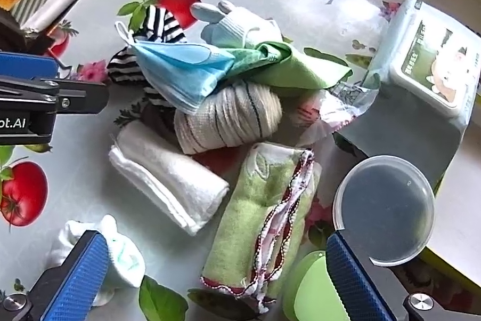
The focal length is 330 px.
Would you say the green towel is wider than 2.4 cm?
A) No B) Yes
B
From this vantage point, how far off is the green towel?
A) 21 cm B) 13 cm C) 35 cm D) 57 cm
A
what length is the green towel
A) 4 cm B) 11 cm C) 2 cm D) 6 cm
B
